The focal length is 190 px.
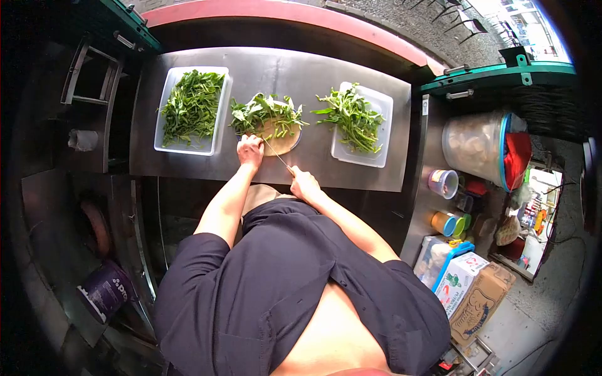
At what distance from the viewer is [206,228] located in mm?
357

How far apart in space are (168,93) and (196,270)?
2.424ft

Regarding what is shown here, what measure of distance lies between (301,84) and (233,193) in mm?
523

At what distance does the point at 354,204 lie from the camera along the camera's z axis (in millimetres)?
1682

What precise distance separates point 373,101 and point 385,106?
75 mm

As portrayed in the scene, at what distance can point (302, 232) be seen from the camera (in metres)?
0.366

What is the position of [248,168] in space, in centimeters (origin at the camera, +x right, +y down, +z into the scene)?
(-17.6, -6.0, 60.6)

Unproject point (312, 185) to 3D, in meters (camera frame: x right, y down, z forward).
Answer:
(0.031, -0.007, 0.622)

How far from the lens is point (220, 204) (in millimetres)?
415

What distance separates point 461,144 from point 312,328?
1.053 meters

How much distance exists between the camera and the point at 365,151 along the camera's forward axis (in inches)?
32.07

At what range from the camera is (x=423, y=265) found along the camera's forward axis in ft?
3.058

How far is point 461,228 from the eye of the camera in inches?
39.20

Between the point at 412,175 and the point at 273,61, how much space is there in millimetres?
899

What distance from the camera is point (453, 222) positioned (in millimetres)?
868

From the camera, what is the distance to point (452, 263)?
710 mm

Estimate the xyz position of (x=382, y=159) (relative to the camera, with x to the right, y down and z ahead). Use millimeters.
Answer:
(372, -128, 841)

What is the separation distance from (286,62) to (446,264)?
1226mm
